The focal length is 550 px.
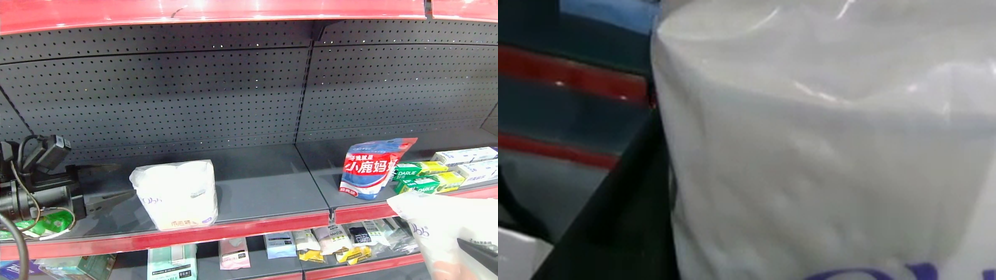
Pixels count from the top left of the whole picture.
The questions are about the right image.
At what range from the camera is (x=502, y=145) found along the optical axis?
113.3cm

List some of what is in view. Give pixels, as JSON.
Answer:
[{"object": "held roll pack", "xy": [892, 136]}]

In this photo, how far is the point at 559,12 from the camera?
737 millimetres

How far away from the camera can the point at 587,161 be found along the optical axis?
114.9 cm

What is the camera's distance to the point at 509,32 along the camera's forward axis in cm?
72.7

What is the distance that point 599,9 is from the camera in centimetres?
72.4

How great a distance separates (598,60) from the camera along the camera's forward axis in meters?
0.737

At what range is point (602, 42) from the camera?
2.426 feet

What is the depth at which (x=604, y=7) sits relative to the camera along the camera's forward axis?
721mm
